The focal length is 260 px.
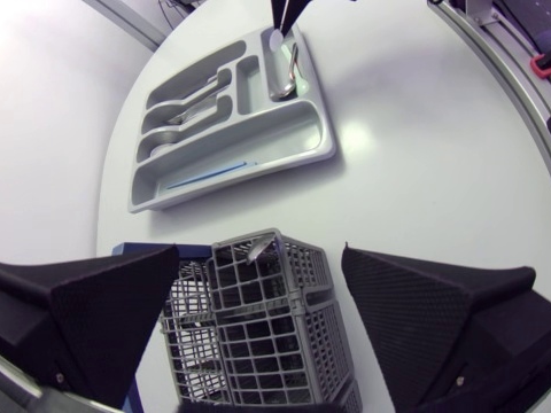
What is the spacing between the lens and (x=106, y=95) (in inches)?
28.22

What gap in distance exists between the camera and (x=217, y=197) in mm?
387

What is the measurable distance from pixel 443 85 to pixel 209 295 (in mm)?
358

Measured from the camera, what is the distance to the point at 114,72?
0.769 m

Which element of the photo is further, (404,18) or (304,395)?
(404,18)

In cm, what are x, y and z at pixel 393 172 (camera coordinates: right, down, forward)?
(13.4, -3.6, 27.3)

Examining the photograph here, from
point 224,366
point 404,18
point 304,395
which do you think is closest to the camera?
point 304,395

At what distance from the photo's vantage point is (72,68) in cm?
58.9

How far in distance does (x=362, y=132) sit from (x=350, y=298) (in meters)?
0.197

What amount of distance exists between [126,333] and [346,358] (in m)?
0.232

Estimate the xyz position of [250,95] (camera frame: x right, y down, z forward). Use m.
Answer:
(-0.038, -0.177, 0.389)

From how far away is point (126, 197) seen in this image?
526mm

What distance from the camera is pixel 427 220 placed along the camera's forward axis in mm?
244

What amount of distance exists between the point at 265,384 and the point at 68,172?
0.711 meters

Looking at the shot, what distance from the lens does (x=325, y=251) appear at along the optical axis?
291 millimetres

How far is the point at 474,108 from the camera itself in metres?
0.233

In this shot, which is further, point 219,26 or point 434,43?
point 219,26

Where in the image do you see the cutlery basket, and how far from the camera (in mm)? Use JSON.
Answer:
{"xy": [262, 337], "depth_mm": 176}
